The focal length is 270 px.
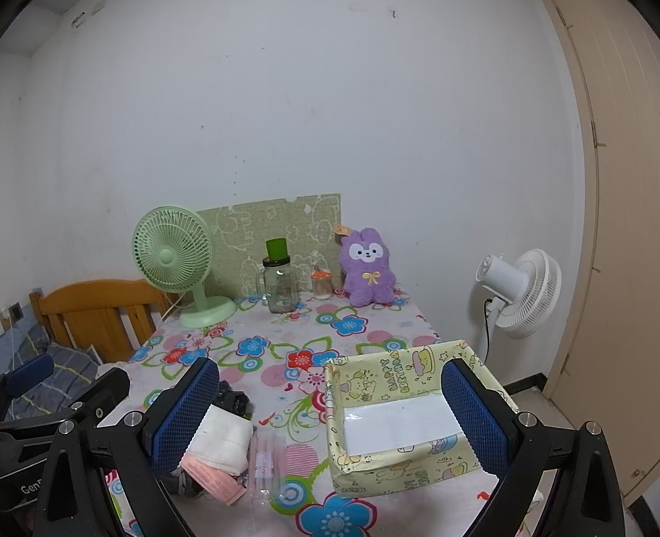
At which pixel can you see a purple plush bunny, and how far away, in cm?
[367, 267], 69.7 cm

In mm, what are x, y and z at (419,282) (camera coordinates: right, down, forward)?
(288, 45, 852)

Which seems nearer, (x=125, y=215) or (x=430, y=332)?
(x=430, y=332)

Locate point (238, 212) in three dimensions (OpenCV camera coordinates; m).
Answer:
(-0.267, -0.166, 0.757)

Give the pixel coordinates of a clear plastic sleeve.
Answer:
(267,463)

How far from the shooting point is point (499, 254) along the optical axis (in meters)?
0.840

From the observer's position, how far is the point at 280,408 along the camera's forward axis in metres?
0.376

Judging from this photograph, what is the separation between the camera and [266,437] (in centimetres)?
30.6

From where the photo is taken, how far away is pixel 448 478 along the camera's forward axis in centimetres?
22.1

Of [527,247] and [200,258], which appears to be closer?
[200,258]

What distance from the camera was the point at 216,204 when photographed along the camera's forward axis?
0.743 metres

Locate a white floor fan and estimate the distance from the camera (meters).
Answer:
[523, 290], 0.657 meters

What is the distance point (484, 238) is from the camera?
0.820 metres

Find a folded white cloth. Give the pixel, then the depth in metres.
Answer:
(223, 438), 0.268 metres

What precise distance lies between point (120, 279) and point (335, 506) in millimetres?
955

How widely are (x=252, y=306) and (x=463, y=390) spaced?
72.6 cm

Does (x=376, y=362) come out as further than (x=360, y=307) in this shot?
No

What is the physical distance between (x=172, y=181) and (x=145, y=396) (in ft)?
2.012

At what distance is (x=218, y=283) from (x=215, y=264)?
6.2 centimetres

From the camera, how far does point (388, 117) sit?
69.7 cm

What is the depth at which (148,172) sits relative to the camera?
0.688m
